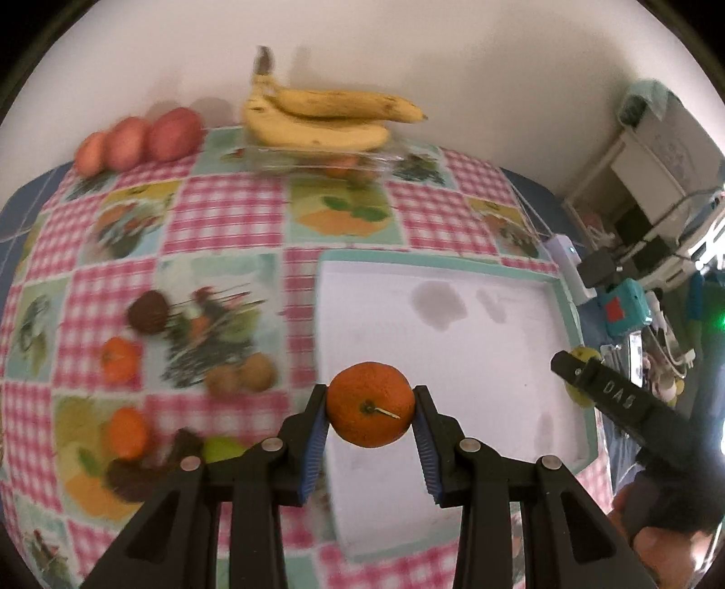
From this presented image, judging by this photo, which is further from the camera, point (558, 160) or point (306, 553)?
point (558, 160)

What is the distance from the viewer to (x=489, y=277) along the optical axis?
274 mm

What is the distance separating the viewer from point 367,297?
23.9 cm

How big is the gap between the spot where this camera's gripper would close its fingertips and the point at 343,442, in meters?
0.081

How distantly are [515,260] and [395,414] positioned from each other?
12.00 inches

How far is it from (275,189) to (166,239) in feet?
0.423

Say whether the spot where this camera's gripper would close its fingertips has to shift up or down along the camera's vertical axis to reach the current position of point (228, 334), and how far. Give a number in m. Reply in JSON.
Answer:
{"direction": "up", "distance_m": 0.022}

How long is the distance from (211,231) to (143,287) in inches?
3.34

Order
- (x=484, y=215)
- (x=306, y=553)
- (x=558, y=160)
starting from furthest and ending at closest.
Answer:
(x=558, y=160) > (x=484, y=215) > (x=306, y=553)

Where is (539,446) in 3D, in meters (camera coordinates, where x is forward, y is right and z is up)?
(0.226, 0.179, -0.132)

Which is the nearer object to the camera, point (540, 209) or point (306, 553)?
point (306, 553)

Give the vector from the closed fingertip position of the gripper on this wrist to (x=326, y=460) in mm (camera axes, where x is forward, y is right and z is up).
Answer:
(30, -25, -56)

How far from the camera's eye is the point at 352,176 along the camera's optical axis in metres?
0.290

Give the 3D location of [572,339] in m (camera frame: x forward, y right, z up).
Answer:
(0.271, 0.249, -0.025)

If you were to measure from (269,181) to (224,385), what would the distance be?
9.03 inches

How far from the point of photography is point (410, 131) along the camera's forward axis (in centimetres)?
38.1

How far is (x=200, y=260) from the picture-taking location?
0.213 meters

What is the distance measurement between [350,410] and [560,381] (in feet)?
0.959

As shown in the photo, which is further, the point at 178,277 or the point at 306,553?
the point at 178,277

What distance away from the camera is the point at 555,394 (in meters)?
0.256

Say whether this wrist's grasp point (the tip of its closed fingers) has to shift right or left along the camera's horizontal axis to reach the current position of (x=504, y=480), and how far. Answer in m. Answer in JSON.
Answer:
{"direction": "right", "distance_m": 0.036}

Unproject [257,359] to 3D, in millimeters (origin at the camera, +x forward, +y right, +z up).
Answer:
(179, -75, -28)

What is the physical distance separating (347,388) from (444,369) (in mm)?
153

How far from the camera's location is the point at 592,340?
32.1 centimetres

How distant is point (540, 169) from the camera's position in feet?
1.496

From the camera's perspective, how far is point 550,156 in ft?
1.388

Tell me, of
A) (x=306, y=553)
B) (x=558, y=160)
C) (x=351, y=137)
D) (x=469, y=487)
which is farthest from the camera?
(x=558, y=160)
